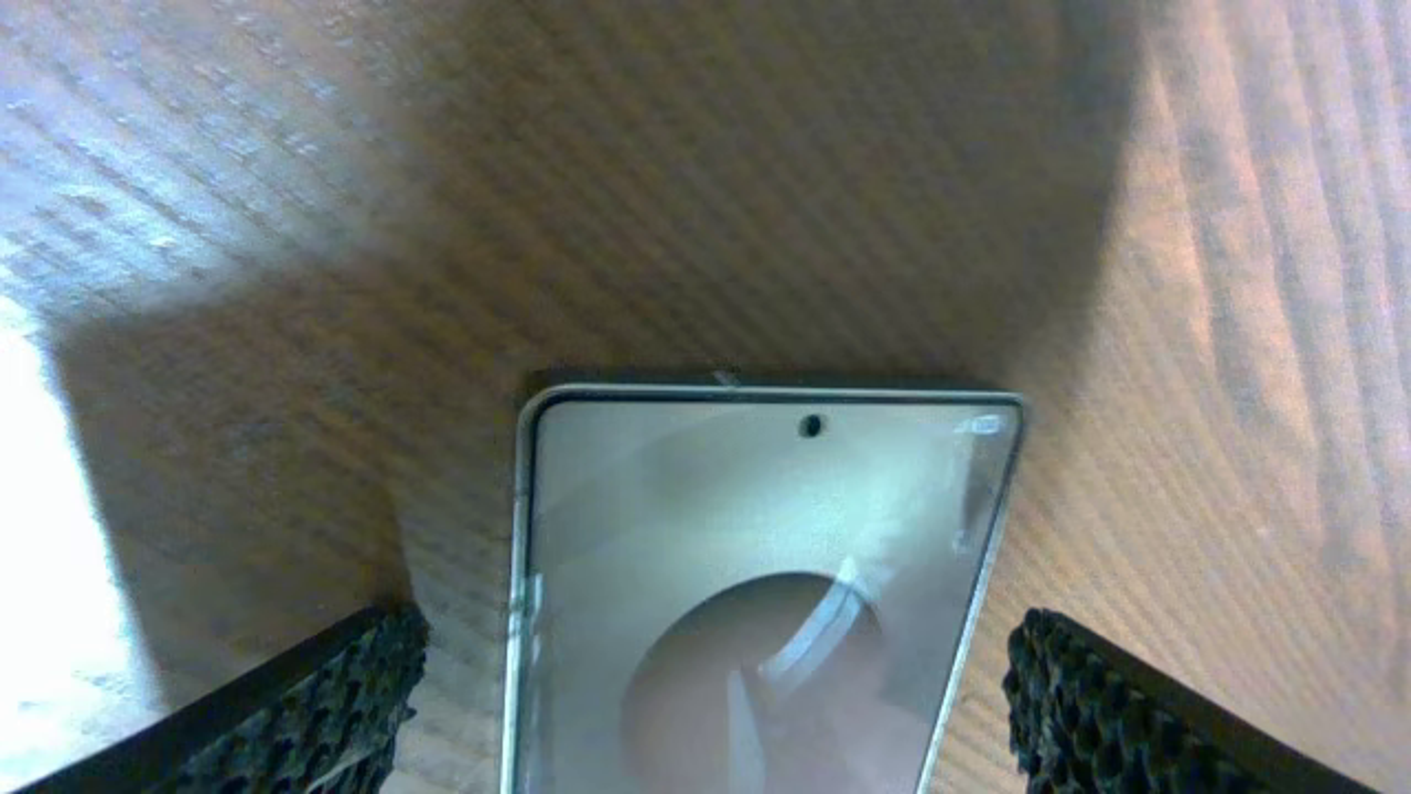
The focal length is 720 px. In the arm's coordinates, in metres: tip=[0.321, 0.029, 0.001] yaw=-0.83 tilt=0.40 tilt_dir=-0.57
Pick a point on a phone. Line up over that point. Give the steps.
Phone: pixel (757, 521)
Going straight down, the gripper lands at: (669, 589)
Error right in the picture ~ 0.014 m
Error up in the picture ~ 0.009 m
Picture right, in the arm's axes = (cos(yaw), sin(yaw)) = (cos(-0.83), sin(-0.83)) = (0.675, -0.738)
Picture up, in the arm's axes = (-sin(yaw), cos(yaw)) = (0.738, 0.675)
Move = error right * picture right + error up * picture up = 0.014 * (0.675, -0.738) + 0.009 * (0.738, 0.675) = (0.016, -0.004) m
New position = tip + move = (0.321, 0.029) + (0.016, -0.004) = (0.337, 0.025) m
Length of the move = sqrt(0.016**2 + (-0.004)**2) = 0.016 m
Lined up before the move (within 0.02 m)? 0.016 < 0.02, so yes
